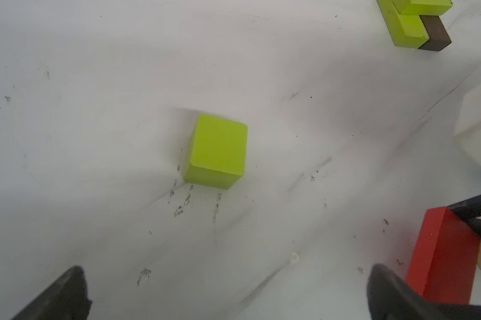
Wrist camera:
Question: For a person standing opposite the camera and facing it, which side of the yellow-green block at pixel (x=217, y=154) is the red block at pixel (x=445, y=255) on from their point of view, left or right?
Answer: Left

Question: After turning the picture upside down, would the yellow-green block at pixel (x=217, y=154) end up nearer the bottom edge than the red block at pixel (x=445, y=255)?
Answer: Yes

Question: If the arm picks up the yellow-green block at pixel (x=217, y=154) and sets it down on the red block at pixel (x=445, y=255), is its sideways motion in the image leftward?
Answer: No

